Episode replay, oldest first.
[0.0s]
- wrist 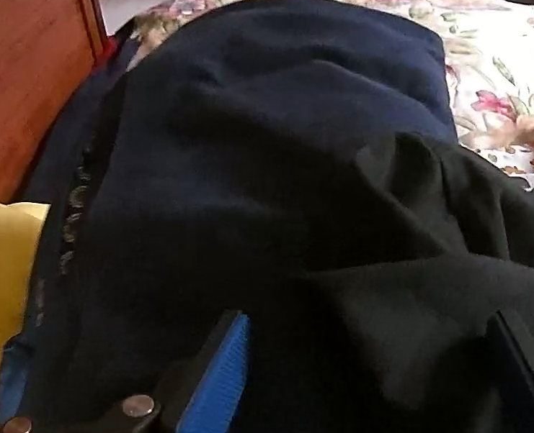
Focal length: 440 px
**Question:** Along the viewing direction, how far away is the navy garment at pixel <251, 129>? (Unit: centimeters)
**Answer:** 16

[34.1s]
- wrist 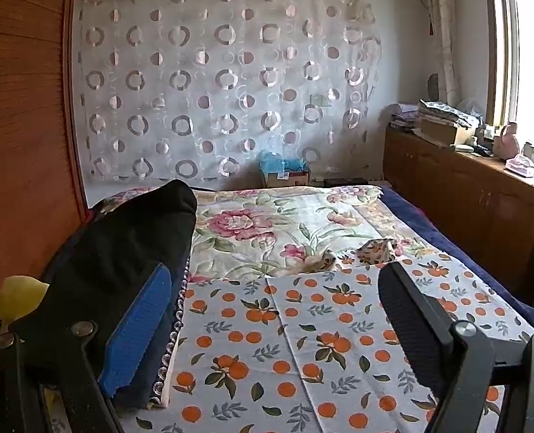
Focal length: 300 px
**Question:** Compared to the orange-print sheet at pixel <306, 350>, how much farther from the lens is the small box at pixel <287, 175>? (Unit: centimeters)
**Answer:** 163

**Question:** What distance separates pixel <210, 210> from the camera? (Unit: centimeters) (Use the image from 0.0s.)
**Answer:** 15

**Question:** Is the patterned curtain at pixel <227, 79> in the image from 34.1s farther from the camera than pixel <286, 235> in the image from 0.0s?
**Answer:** Yep.

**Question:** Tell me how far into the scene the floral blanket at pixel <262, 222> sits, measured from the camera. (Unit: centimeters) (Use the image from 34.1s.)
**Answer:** 123

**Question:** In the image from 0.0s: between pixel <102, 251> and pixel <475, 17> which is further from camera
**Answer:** pixel <475, 17>

